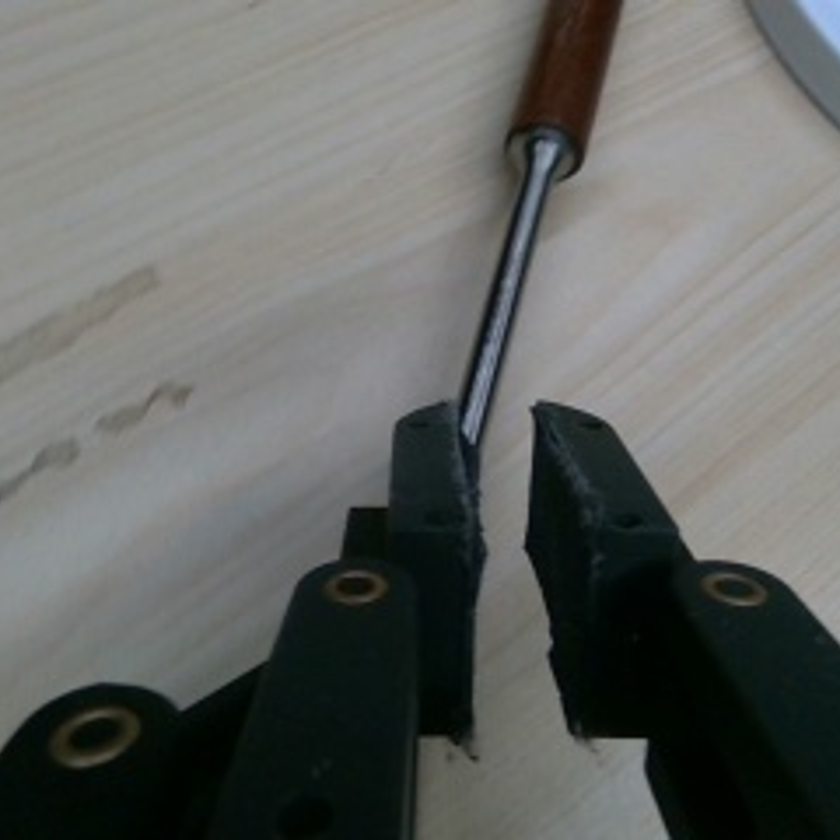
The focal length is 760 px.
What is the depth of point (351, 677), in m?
0.06
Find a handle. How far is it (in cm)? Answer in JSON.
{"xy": [572, 54], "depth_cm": 16.7}
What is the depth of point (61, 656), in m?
0.14
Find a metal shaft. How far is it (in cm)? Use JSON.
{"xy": [547, 155], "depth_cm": 15.9}
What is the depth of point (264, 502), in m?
0.15
